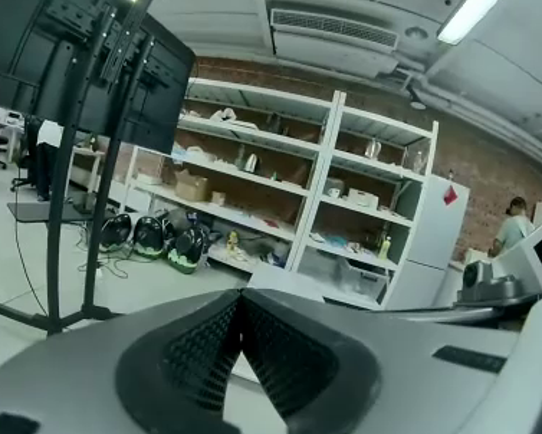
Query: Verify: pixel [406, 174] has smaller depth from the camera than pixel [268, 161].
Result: yes
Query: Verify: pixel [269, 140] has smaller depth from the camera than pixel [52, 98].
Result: no
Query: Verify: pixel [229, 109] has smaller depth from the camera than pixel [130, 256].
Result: no
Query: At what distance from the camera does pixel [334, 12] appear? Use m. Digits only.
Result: 1.63
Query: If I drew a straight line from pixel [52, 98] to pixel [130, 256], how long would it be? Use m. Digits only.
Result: 1.57
